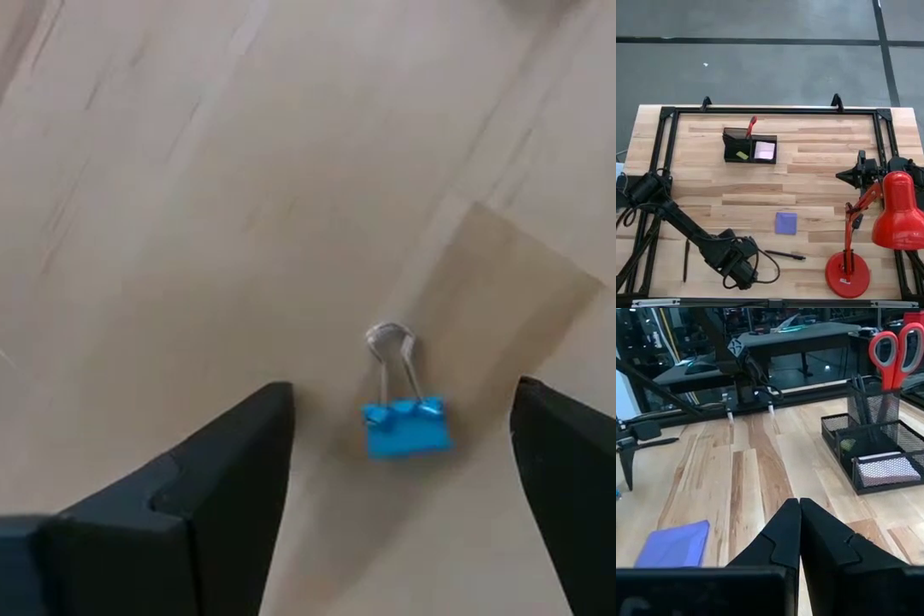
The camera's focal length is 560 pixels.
To land the fingertips on the blue binder clip near 404,417, translate the gripper 0.001 m to the left, 0.000 m down and 0.003 m back.
